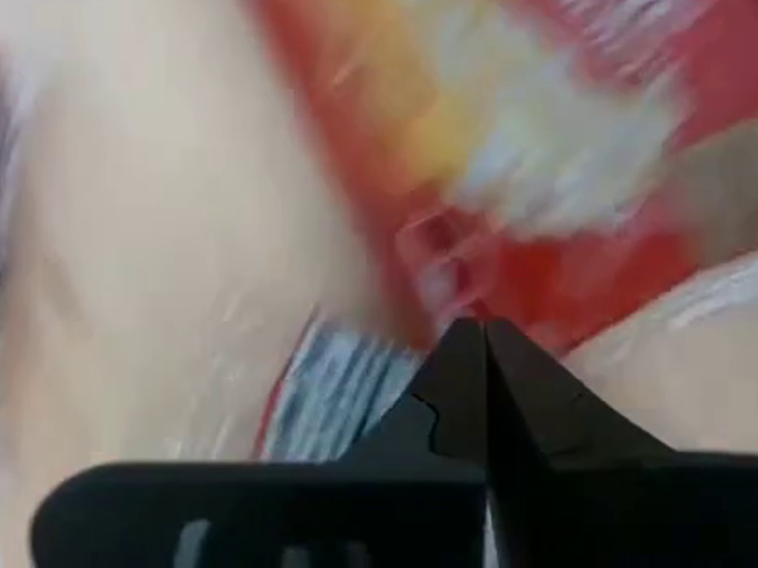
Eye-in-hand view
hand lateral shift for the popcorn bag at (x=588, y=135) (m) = right by 0.03
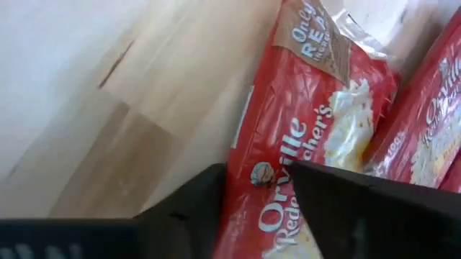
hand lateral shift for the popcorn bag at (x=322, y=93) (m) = right by 0.03
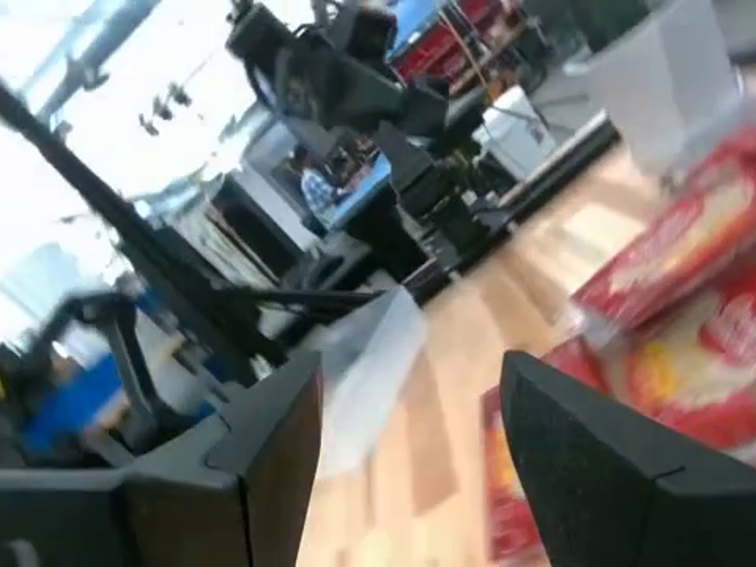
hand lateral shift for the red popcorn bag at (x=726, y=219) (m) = right by 0.24
